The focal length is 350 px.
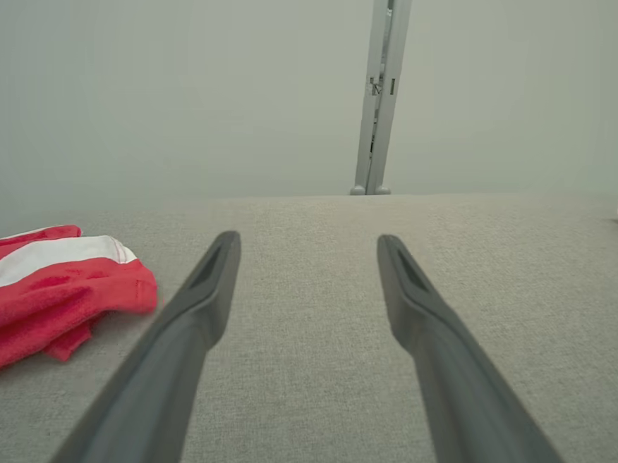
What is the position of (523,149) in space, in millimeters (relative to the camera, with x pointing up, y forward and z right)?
(215, 899, 557)

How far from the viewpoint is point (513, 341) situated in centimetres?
27.4

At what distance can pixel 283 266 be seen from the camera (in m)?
0.341

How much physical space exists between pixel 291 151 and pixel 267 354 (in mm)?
642

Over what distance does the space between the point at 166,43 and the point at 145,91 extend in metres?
0.109

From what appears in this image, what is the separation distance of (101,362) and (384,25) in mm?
786

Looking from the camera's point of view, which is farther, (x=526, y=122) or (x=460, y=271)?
(x=526, y=122)

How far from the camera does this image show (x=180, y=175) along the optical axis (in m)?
0.815

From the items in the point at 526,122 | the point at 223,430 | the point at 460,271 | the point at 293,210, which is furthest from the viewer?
the point at 526,122

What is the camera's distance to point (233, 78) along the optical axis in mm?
731

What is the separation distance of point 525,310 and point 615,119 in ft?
3.009

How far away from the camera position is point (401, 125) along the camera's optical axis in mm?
835

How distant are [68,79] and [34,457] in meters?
0.751

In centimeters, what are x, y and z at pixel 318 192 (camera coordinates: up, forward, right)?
(10.0, 88.3, 2.4)

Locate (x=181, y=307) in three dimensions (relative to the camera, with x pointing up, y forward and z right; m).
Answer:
(-0.017, 0.076, -0.028)

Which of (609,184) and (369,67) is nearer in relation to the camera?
(369,67)

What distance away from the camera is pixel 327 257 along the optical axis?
14.07 inches

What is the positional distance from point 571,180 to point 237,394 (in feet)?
3.613

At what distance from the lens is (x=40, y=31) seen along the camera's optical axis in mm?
632

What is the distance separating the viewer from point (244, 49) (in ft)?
2.322

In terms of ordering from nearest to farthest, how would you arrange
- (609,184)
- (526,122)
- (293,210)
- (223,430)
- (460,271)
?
(223,430)
(460,271)
(293,210)
(526,122)
(609,184)

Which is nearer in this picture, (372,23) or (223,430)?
(223,430)

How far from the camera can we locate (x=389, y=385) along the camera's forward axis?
0.238 m
